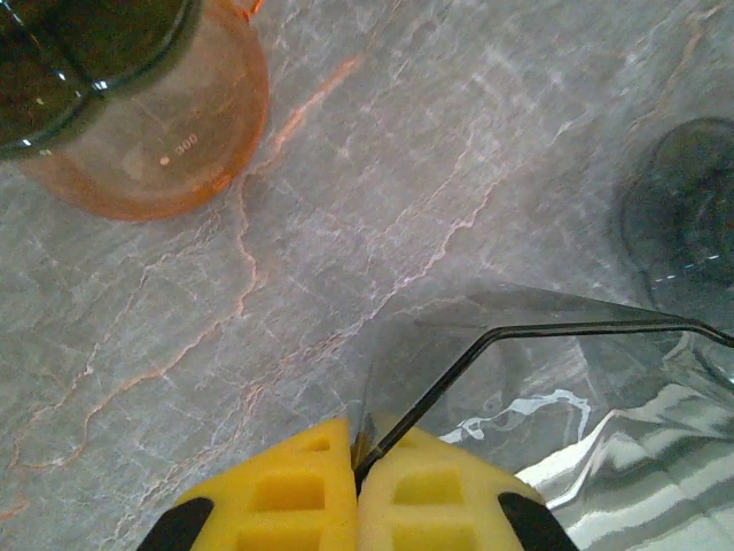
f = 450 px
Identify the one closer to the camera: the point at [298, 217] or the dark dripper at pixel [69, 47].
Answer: The dark dripper at pixel [69, 47]
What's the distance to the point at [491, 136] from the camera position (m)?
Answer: 0.198 metres
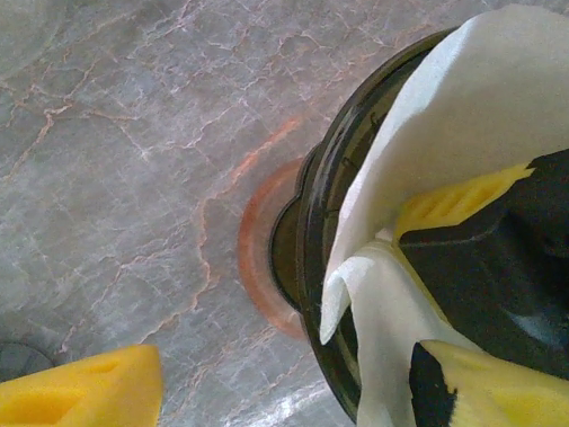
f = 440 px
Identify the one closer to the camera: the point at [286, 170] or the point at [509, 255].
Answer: The point at [509, 255]
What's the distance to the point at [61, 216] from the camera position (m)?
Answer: 0.229 metres
